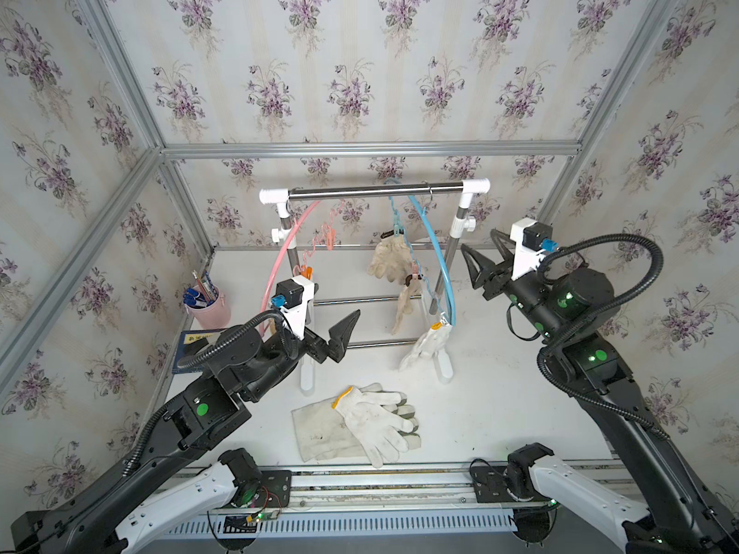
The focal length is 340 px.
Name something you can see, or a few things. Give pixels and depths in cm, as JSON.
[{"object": "pink metal pen bucket", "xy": [219, 308], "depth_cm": 93.7}, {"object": "blue pens in bucket", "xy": [204, 295], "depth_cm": 97.8}]
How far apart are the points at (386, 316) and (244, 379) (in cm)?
67.5
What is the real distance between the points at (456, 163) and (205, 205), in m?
0.826
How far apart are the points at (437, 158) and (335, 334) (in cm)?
75.8
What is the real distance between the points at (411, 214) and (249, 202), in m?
0.561
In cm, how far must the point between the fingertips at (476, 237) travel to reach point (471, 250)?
4.8
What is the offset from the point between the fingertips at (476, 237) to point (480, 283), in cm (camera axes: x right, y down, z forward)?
-1.0, 8.1, -4.5
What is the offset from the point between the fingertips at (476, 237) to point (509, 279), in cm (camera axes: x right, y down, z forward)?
2.9, 7.5, -6.6
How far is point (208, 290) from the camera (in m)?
0.980
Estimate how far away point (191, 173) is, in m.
1.048
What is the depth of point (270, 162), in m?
1.037
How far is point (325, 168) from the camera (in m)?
1.057
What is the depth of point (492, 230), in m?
0.606
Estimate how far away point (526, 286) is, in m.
0.526
